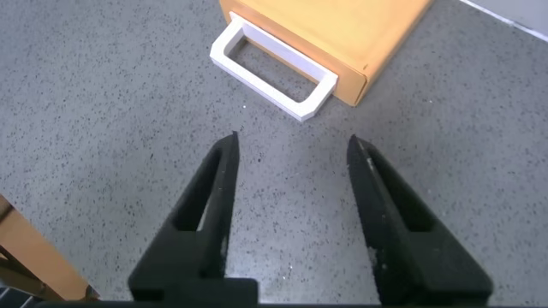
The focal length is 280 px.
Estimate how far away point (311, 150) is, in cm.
32.9
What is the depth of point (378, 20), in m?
0.278
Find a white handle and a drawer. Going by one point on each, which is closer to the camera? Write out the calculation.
White handle: at (241, 28), depth ≈ 33.0 cm
Drawer: at (348, 33), depth ≈ 27.6 cm
Compare the depths: 27.6 < 33.0
Answer: drawer
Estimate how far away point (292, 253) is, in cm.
30.4
